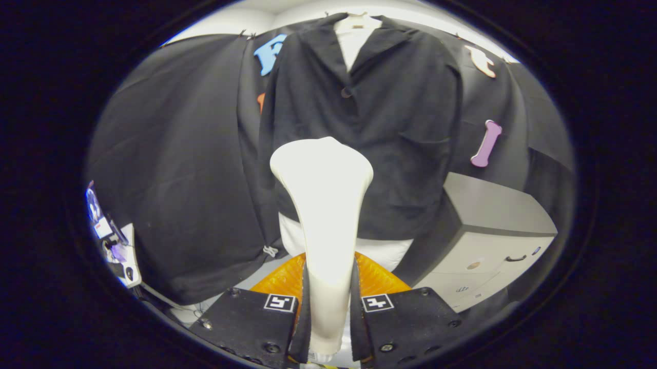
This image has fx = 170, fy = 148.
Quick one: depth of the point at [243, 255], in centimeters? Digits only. 110.6
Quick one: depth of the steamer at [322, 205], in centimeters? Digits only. 12.6
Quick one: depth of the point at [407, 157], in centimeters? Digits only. 26.0
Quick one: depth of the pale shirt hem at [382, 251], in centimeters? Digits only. 34.3
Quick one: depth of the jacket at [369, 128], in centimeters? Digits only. 25.9
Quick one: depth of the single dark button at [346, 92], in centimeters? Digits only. 23.9
